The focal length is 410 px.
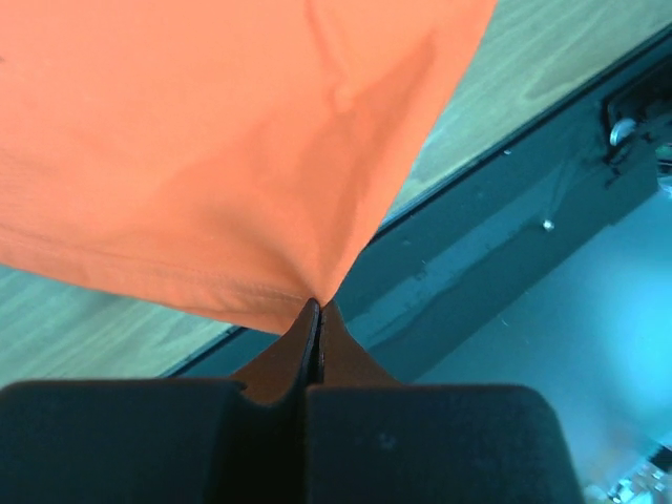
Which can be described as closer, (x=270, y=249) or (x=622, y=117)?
(x=270, y=249)

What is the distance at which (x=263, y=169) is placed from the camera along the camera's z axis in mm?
230

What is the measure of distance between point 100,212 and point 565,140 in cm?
32.9

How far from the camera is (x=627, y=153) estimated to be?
1.135 ft

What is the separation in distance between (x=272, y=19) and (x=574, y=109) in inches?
9.55

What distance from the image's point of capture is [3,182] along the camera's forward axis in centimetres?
18.8

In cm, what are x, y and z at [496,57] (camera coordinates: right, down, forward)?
(10.6, -13.5, 27.5)

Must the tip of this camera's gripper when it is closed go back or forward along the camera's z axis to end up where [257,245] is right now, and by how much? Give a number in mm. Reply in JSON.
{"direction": "forward", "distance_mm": 80}

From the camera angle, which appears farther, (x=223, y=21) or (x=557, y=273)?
(x=557, y=273)

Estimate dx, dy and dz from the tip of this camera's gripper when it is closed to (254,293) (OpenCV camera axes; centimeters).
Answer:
(-4.3, 0.2, 9.0)

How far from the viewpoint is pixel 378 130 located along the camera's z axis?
0.813 feet

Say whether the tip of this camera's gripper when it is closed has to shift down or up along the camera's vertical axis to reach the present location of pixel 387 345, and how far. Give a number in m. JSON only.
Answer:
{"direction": "down", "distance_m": 0.048}

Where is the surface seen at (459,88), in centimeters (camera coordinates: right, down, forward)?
(8.0, -11.2, 27.1)

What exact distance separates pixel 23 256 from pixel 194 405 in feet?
0.72

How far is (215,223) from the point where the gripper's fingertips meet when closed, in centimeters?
10.6

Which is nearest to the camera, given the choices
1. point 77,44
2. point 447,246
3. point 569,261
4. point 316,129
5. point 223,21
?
point 77,44

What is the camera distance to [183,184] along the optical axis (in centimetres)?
21.8

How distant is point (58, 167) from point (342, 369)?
0.19 meters

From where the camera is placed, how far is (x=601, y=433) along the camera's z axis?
0.47 m

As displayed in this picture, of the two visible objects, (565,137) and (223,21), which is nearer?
(223,21)

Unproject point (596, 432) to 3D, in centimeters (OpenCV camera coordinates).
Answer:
(29.8, 20.2, 47.0)

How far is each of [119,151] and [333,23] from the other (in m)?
0.13

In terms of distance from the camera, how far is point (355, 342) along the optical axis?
0.10 meters

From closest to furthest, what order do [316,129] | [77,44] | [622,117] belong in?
[77,44], [316,129], [622,117]

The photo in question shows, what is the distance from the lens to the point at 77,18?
18.0cm

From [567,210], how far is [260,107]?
0.880ft

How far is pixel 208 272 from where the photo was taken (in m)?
0.23
